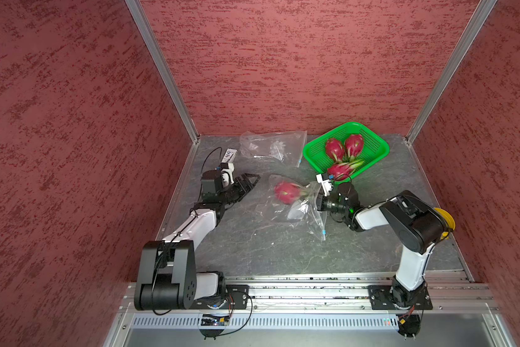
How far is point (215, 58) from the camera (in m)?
0.925
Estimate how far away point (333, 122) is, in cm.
118.7
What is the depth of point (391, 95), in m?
1.060
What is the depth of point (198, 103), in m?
1.103
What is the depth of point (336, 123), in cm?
119.1
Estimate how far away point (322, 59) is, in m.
0.925
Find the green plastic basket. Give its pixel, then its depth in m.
(375, 147), 1.127 m
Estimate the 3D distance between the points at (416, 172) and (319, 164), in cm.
47.8
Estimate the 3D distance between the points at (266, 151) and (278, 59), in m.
0.438
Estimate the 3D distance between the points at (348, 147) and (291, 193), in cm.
39.8
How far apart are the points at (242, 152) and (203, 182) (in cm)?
37.8
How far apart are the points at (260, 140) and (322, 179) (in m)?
0.485
